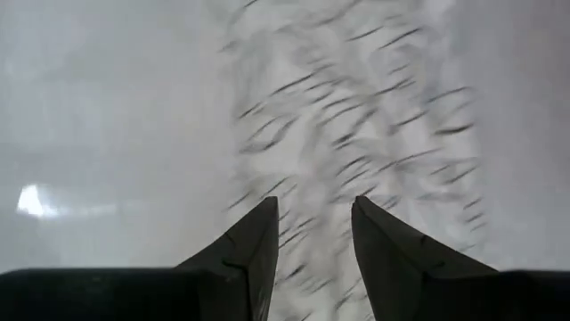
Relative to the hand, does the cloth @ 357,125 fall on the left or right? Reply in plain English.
In the photo, the cloth @ 357,125 is found to the right of the gripper.
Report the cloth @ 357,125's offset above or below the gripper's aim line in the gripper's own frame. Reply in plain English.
For the arm to point straight at the cloth @ 357,125, its up/down shift in the gripper's own frame is 7 millimeters up.
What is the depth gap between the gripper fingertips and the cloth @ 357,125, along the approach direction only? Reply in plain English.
Depth-wise, along the approach, the cloth @ 357,125 lies in front of the fingers by 110 millimeters.
